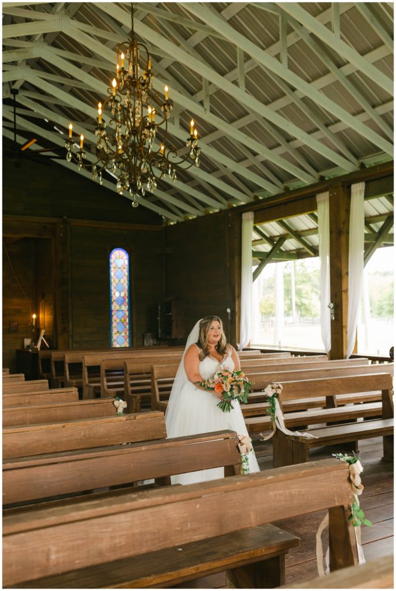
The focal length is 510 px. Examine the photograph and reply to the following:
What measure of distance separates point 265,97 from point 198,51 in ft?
4.13

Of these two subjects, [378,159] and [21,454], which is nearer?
[21,454]

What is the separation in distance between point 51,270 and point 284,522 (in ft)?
37.2

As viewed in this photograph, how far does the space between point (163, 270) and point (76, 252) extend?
7.88ft

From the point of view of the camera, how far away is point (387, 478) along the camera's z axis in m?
4.25

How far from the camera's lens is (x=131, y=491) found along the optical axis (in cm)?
267

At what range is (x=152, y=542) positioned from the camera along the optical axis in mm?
1583

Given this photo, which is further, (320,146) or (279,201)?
(279,201)

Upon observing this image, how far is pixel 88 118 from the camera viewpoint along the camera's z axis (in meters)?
11.5

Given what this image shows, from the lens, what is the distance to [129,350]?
32.4ft

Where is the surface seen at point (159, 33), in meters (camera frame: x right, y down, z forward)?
(-0.58, -3.95, 7.73)

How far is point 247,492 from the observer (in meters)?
1.76

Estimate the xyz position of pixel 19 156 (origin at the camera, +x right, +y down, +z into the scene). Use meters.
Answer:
(-2.90, -2.27, 8.37)

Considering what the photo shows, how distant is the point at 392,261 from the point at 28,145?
8.62 metres

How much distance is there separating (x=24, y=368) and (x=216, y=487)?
11445 mm

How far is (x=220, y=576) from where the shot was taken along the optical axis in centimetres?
275

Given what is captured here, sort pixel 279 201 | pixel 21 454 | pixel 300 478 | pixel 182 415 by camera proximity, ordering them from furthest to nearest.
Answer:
1. pixel 279 201
2. pixel 182 415
3. pixel 21 454
4. pixel 300 478

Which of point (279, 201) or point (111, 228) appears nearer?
point (279, 201)

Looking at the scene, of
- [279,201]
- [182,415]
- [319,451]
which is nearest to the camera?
[182,415]

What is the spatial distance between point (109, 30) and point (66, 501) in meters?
7.98

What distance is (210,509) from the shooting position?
1684mm

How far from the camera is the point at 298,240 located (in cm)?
1208

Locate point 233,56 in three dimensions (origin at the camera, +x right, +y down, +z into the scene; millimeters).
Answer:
(525, -3507, 7531)
